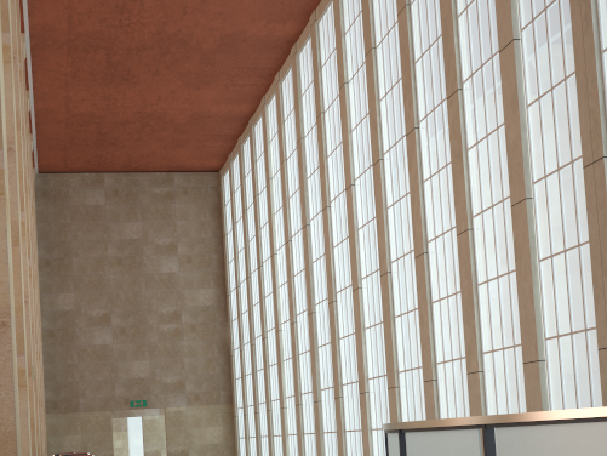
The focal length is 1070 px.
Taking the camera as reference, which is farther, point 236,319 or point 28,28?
point 236,319

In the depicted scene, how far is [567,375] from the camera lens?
21734mm

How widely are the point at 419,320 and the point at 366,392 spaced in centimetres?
605

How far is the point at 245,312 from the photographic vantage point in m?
57.3

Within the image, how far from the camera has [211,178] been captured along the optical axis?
63522mm

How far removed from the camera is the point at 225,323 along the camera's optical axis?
62.2m

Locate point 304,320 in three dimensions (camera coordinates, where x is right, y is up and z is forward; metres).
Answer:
(0.05, -3.82, 44.15)

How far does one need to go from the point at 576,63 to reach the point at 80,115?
34.4 metres

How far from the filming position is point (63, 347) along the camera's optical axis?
5982cm

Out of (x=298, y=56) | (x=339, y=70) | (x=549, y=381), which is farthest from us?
(x=298, y=56)

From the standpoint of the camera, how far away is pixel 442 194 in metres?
28.6

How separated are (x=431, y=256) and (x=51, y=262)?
3589cm

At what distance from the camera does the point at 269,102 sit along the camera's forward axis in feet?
164

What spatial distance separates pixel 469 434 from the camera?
34.5 feet

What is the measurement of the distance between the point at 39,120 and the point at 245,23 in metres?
14.7

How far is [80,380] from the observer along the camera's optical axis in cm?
5967

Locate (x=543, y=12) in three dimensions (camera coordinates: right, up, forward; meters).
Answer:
(4.96, 4.40, 22.94)

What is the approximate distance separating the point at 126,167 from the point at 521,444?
53.5 m

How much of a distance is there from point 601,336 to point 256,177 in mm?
34195

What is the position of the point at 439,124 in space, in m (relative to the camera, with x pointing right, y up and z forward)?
(3.58, 2.69, 28.89)

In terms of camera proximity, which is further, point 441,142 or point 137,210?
point 137,210

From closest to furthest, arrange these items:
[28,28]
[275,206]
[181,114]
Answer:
[28,28] → [275,206] → [181,114]
